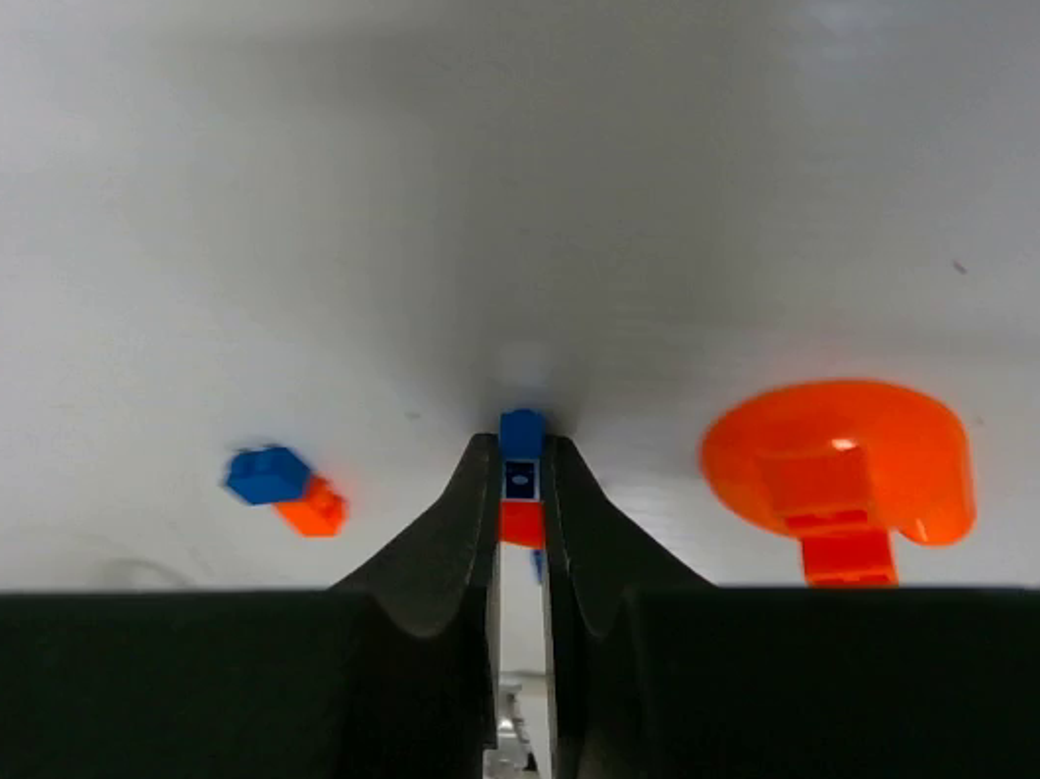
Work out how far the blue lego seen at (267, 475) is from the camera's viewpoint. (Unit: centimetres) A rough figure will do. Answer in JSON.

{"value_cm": 16}

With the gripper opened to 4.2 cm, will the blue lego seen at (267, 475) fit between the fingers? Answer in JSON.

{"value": true}

